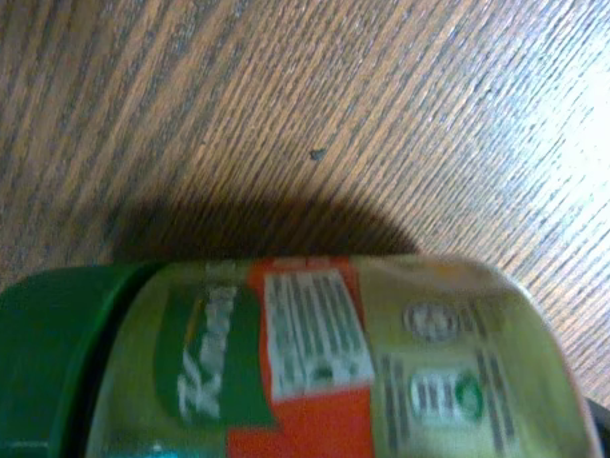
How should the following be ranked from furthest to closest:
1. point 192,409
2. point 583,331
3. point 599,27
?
1. point 583,331
2. point 599,27
3. point 192,409

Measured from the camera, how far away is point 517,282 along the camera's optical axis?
10.4cm

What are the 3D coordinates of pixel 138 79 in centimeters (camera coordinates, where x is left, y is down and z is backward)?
(3.5, -3.1, -8.8)

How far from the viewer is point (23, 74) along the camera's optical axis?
8.8 centimetres

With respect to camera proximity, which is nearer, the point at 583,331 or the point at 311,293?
the point at 311,293

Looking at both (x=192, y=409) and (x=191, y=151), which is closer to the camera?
(x=192, y=409)

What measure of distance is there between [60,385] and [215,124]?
0.186 ft

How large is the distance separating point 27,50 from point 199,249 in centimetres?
5.5

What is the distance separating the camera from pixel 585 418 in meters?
0.063

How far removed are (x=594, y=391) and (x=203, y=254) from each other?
0.343 feet

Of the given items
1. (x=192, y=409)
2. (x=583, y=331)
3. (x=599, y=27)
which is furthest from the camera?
(x=583, y=331)

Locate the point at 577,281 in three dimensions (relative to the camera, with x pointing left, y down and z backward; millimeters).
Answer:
(-62, 12, -102)

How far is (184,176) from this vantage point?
0.095m

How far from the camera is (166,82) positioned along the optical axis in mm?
88

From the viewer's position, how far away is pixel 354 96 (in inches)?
3.47

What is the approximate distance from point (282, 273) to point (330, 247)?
0.082 ft

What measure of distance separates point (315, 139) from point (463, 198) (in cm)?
3.4

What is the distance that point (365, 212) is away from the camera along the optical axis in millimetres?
97

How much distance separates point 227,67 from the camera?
0.087 metres

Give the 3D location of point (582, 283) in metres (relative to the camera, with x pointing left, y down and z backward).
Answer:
(-0.063, 0.012, -0.102)

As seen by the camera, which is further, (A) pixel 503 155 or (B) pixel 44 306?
(A) pixel 503 155

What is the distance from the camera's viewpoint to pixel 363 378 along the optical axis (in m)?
0.060

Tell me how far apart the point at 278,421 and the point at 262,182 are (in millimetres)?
53
